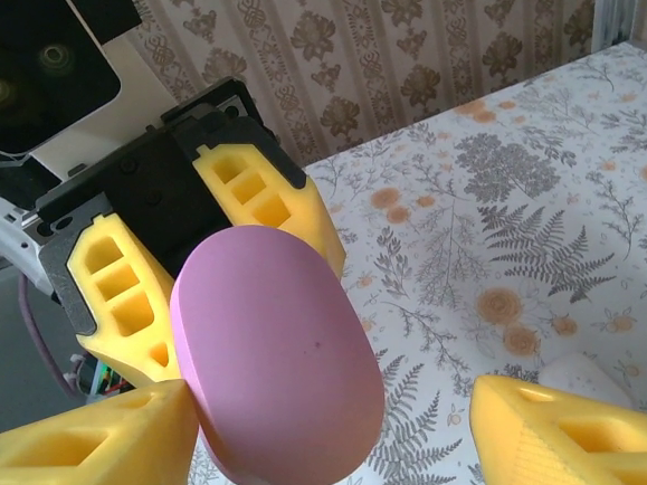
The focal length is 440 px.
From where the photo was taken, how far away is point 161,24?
0.588 meters

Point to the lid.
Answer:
(276, 355)

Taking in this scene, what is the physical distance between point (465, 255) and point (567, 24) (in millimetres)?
492

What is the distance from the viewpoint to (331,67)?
668mm

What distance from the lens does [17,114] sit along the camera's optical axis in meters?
0.122

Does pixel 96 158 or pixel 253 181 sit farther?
pixel 96 158

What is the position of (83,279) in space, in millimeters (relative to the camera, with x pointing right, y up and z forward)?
(-69, -11, 126)

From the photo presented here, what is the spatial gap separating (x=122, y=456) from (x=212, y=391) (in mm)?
27

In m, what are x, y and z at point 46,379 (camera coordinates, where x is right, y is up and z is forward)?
(-0.341, -0.168, 0.539)

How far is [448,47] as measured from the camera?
0.678 m

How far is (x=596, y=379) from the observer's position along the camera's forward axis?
0.319 m

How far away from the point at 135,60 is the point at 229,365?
0.390 feet

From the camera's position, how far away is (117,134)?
0.164 m

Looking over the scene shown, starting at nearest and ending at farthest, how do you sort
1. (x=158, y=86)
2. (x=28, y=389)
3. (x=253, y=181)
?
(x=253, y=181)
(x=158, y=86)
(x=28, y=389)

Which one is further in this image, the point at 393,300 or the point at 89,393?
the point at 89,393

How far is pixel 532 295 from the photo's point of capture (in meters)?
0.406

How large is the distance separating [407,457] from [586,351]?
170 mm

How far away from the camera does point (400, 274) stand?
0.475 m
